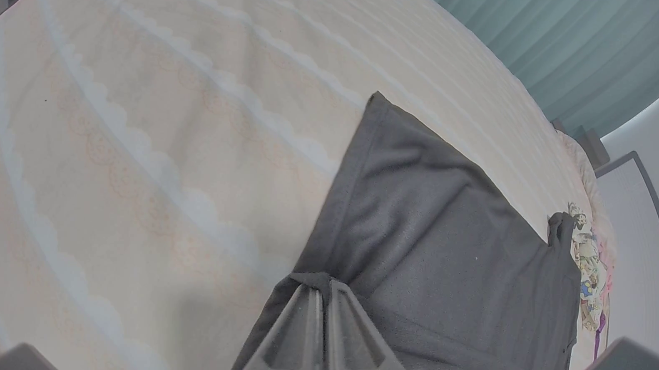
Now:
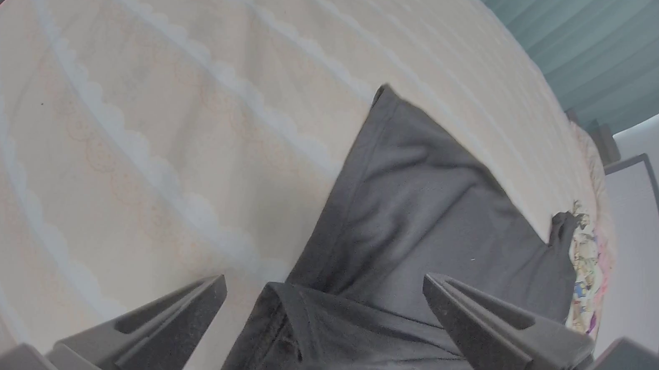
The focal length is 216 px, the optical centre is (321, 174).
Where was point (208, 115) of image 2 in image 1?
[209, 116]
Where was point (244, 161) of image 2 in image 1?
[244, 158]
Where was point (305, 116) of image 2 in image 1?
[302, 120]
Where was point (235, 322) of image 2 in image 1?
[233, 324]
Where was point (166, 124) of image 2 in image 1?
[169, 123]
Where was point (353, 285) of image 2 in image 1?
[358, 281]
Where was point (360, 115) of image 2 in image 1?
[354, 120]
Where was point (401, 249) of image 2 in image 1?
[404, 244]
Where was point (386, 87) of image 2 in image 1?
[377, 94]
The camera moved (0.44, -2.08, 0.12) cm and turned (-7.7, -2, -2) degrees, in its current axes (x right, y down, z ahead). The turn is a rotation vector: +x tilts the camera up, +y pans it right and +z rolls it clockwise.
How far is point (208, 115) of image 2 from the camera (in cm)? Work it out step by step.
Same point in image 1: (209, 116)
Lens distortion: too large to triangulate
Depth by eye ~ 12.6 cm
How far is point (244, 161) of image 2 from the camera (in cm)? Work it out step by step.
Same point in image 1: (244, 158)
Lens distortion: small
Corrected for the turn = (244, 158) rotated by (7.7, 2, 2) degrees = (252, 126)
Parallax in y = 126 - 161 = -35 px
Pixels from centre = 126 - 174 = -48 px
Depth = (focal length * move down - pixels from centre * move ahead) / parallax = (216 * (-2.08) - (-48) * 0.12) / (-35) = (-449.28 - (-5.76)) / (-35) = -443.52 / (-35) = 12.7 cm
